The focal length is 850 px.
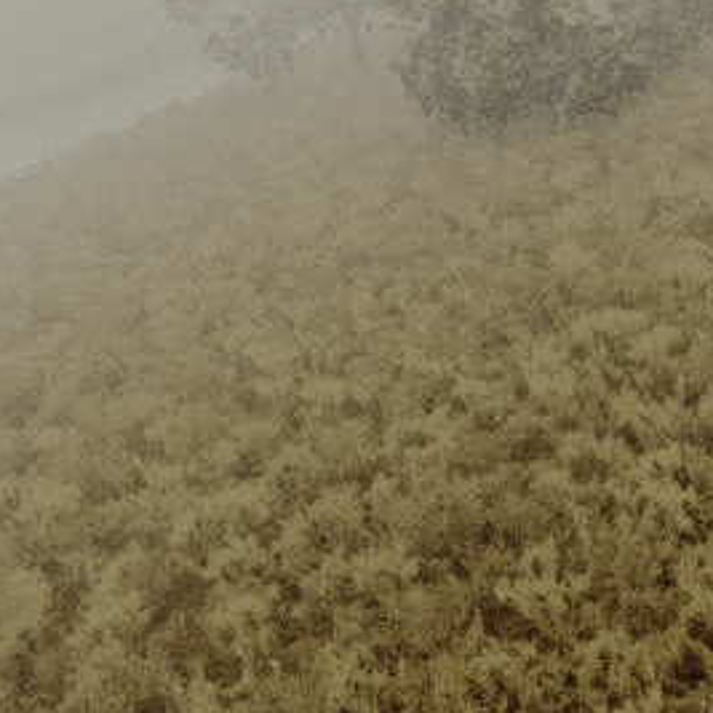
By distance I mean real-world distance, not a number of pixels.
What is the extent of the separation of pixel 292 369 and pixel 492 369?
2.79 metres

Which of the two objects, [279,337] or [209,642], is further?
[279,337]

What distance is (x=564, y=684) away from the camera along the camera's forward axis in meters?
5.73

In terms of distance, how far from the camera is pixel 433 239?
12842 millimetres

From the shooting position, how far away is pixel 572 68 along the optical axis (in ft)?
48.8

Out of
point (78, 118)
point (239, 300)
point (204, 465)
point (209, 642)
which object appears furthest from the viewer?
point (78, 118)

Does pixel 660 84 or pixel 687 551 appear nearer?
pixel 687 551

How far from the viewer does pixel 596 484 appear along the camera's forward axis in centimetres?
719

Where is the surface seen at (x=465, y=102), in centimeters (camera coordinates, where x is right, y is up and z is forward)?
(236, 535, 1744)

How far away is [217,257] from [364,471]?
26.1ft

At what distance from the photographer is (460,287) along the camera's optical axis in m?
11.4

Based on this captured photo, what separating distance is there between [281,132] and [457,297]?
13.8m

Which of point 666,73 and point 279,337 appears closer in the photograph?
point 279,337

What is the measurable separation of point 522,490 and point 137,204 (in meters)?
16.8

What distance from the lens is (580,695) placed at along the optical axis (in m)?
5.24

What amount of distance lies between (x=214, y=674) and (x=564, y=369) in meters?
4.18

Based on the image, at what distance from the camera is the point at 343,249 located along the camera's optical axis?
559 inches

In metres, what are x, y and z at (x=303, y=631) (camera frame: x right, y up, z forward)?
(-0.38, -2.21, 7.21)

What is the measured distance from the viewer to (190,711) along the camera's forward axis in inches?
254

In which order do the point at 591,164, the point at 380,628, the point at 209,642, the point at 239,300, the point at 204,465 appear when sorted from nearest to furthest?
the point at 380,628, the point at 209,642, the point at 204,465, the point at 239,300, the point at 591,164
